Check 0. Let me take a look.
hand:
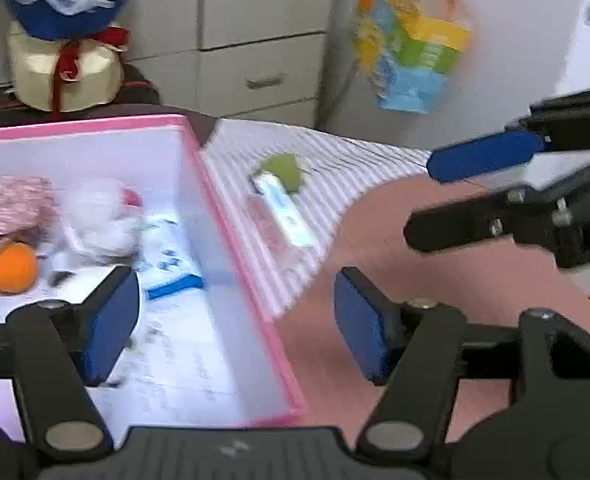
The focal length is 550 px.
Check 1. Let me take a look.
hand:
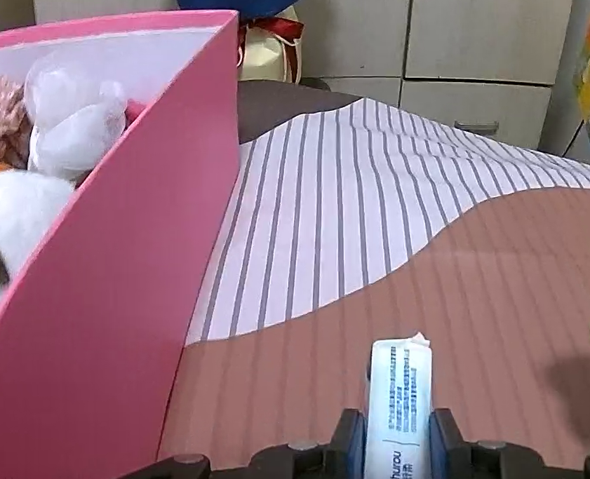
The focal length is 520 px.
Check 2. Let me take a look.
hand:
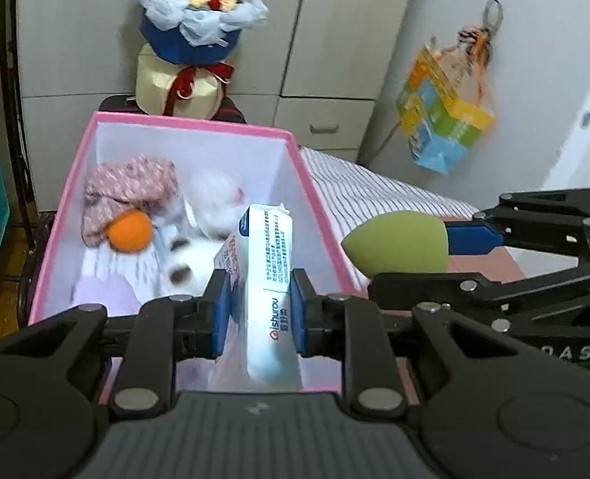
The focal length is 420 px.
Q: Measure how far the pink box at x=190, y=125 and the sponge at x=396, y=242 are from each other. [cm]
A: 27.7 centimeters.
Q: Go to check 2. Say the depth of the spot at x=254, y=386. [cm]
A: 12.5 centimeters.
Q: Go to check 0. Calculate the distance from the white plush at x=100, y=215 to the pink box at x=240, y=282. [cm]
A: 11.8 centimeters.
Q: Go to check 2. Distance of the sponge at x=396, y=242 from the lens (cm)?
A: 19.1 centimeters.
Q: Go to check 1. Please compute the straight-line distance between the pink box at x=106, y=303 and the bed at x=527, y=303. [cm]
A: 20.4 centimeters.
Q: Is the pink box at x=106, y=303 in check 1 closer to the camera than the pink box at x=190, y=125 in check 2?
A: Yes.
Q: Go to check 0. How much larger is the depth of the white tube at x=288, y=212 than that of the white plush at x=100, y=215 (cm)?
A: 10.1 centimeters.
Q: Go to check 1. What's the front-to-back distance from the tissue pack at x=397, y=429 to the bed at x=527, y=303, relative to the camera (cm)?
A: 11.3 centimeters.
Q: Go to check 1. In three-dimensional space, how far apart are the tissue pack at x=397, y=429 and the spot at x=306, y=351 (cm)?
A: 9.3 centimeters.
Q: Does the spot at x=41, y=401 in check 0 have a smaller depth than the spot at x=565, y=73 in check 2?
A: Yes.
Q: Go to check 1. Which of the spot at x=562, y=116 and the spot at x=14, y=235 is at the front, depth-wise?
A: The spot at x=14, y=235.
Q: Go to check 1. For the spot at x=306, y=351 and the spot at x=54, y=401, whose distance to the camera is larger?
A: The spot at x=306, y=351.
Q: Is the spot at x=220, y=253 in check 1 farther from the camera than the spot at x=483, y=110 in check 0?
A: No.
